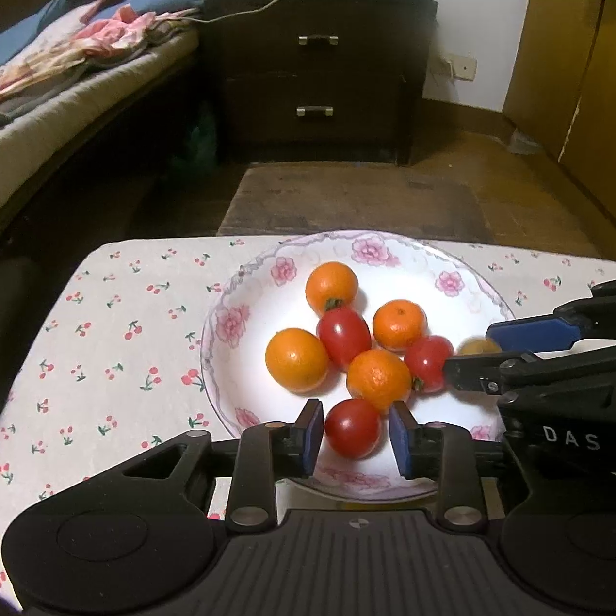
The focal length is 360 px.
The bench at pixel (93, 338) from the orange at pixel (378, 378), distance?
The distance separating the bench at pixel (93, 338) and the orange at pixel (378, 378) is roughly 203 millimetres.
For a two-finger grasp, how wide is the orange at pixel (378, 378)?
The width across the orange at pixel (378, 378) works out to 34 millimetres.
Which one is farther, camera-wise: the plate at pixel (224, 348) or the red tomato at pixel (352, 428)?
Measured from the camera, the farther of the plate at pixel (224, 348) and the red tomato at pixel (352, 428) is the plate.
What distance is there between the oblong tomato at pixel (344, 336) and the plate at pixel (224, 348)?
Taking depth into account, the oblong tomato at pixel (344, 336) and the plate at pixel (224, 348) are 67 millimetres apart.
